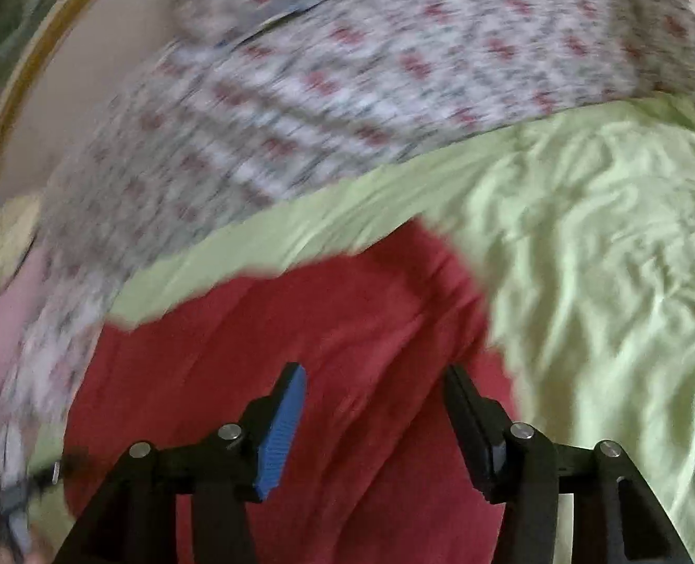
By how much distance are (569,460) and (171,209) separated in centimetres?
62.7

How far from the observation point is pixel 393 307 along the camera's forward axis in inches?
7.59

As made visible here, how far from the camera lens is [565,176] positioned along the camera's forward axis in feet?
1.00

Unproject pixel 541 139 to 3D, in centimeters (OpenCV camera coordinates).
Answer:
(26.8, -20.3, 35.8)

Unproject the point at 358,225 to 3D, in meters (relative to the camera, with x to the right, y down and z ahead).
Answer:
(0.014, -0.074, 0.419)

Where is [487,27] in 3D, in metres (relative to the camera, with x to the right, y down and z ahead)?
(0.208, -0.398, 0.346)

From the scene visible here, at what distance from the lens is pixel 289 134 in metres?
0.44

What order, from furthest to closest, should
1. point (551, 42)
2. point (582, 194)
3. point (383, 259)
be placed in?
point (551, 42), point (582, 194), point (383, 259)

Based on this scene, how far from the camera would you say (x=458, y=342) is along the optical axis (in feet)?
0.55

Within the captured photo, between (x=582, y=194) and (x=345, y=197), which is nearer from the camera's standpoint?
(x=582, y=194)

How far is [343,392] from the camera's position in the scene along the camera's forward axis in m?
0.17

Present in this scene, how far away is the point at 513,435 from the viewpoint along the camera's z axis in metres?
0.07

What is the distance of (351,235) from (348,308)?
0.23m

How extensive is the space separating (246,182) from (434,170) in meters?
0.30

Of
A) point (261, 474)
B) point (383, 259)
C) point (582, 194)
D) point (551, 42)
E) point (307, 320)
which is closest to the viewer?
point (261, 474)

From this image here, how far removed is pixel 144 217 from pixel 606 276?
0.70m

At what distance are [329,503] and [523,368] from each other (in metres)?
0.16

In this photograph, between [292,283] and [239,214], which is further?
[239,214]

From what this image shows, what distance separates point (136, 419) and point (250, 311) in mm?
149

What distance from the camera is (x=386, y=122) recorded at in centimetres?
42.6

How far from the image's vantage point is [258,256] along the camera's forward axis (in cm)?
46.7

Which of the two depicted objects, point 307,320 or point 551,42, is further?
point 551,42

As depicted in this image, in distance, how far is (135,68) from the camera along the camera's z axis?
0.36m
